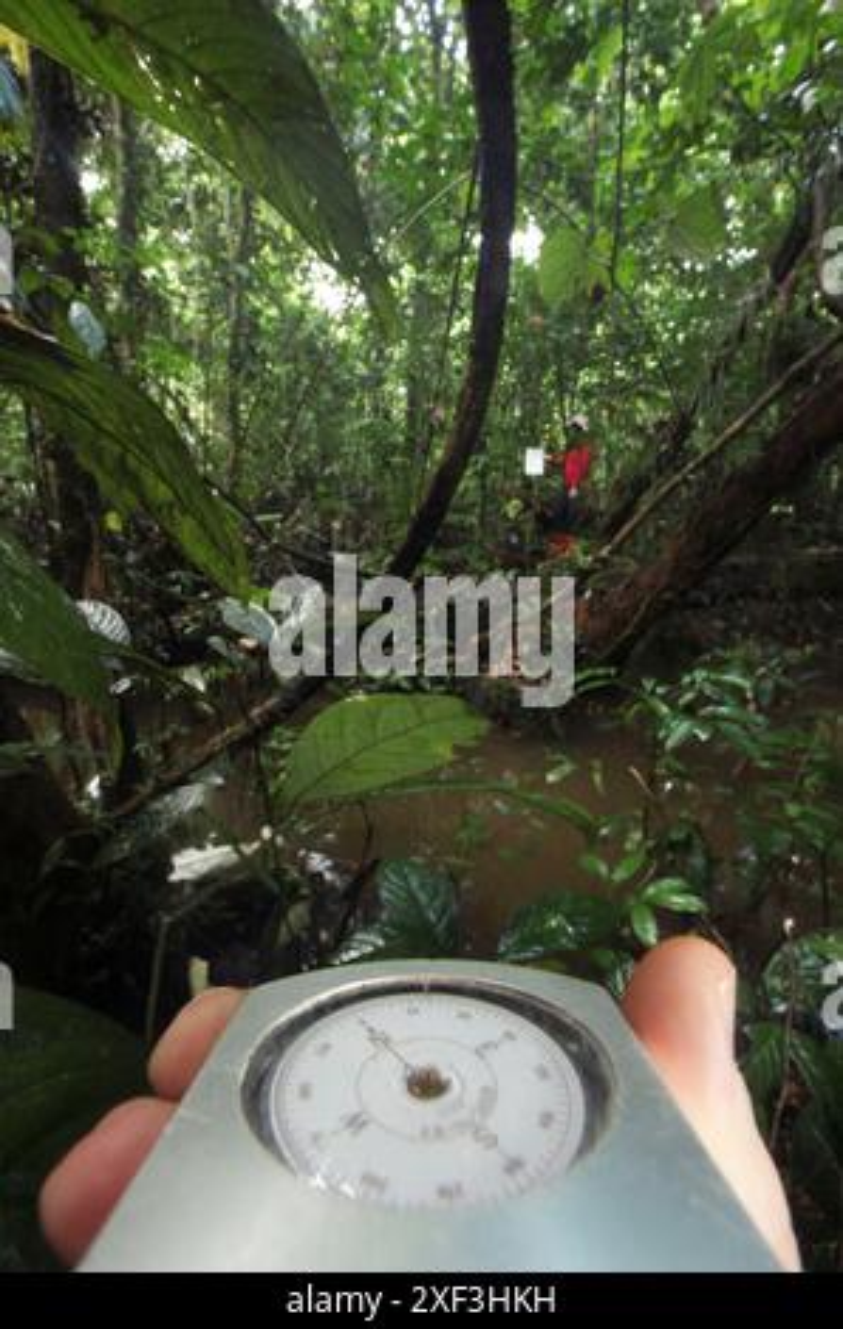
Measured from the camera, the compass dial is 0.118 meters away.
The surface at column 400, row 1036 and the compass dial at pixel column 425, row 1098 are 0.011 meters apart.
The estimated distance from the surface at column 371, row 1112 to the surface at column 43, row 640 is 0.076 meters.
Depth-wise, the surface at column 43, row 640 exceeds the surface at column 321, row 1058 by 0.021 meters.
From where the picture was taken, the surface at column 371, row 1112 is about 0.117 meters away.
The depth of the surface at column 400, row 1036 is 0.128 meters.
